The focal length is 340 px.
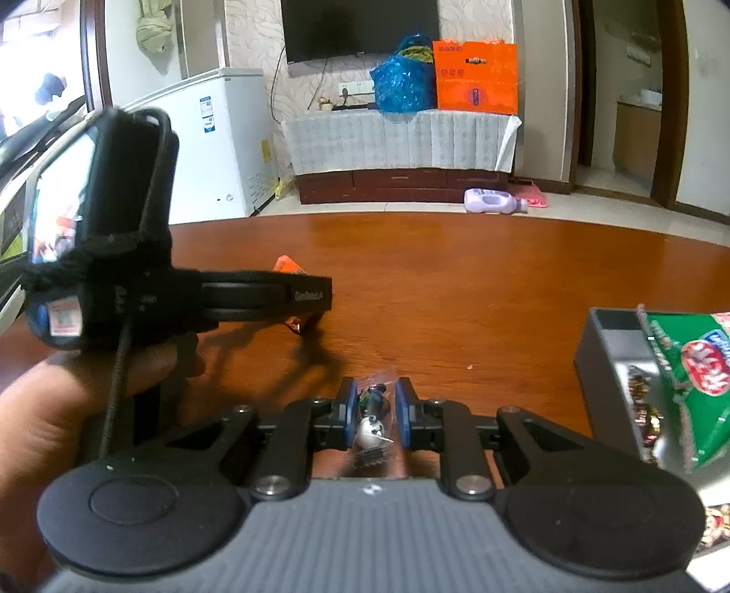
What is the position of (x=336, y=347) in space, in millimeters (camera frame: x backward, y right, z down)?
(-237, -24, 29)

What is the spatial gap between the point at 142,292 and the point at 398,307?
19.4 centimetres

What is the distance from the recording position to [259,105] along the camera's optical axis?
1794mm

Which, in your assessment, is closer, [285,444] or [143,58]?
[285,444]

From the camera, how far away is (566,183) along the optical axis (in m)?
1.93

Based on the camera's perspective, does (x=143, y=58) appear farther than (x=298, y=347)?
Yes

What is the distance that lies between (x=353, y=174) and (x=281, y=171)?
68.1 cm

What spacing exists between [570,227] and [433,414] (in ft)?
1.26

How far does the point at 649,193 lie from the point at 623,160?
66.3 centimetres

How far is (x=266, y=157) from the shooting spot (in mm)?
1980

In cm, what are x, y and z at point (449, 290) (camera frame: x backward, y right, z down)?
(-28.1, 6.6, -1.2)

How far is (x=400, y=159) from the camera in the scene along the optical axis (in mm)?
1705

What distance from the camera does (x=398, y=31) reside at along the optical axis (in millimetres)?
1558

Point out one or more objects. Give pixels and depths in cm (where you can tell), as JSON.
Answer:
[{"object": "green snack bag", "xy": [693, 383]}, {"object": "small clear packet", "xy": [374, 419]}, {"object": "grey box", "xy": [602, 365], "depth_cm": 15.3}]

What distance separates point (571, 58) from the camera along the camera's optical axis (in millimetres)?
1423

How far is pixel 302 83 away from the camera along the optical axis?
1879 mm

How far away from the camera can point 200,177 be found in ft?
5.50

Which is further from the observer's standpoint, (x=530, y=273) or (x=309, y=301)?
(x=530, y=273)
